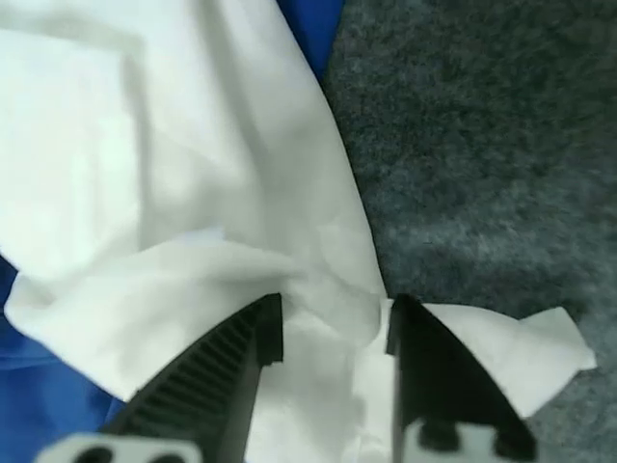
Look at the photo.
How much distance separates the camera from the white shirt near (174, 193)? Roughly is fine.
The white shirt near (174, 193) sits about 12 centimetres away.
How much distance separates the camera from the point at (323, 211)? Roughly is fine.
The point at (323, 211) sits about 14 centimetres away.
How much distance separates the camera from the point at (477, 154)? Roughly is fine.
The point at (477, 154) sits about 14 centimetres away.
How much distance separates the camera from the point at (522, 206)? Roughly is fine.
The point at (522, 206) sits about 14 centimetres away.
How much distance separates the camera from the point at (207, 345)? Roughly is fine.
The point at (207, 345) sits about 11 centimetres away.
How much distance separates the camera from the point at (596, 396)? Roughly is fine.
The point at (596, 396) sits about 16 centimetres away.
